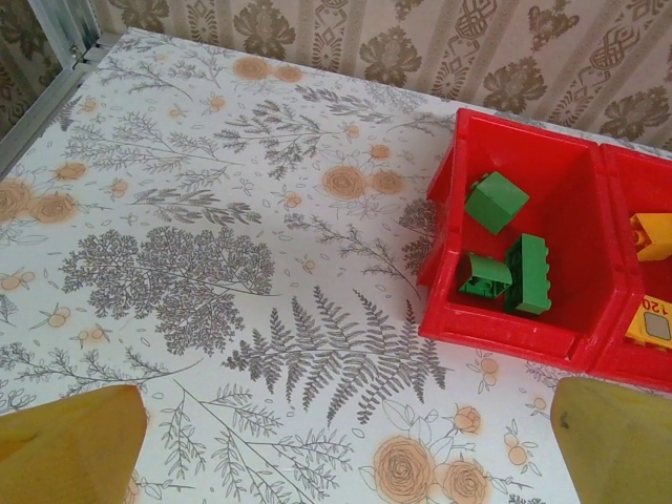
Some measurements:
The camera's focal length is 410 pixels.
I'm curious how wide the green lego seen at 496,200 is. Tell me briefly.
The green lego seen at 496,200 is roughly 42 millimeters across.

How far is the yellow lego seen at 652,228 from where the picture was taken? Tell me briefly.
The yellow lego seen at 652,228 appears at a camera distance of 353 millimeters.

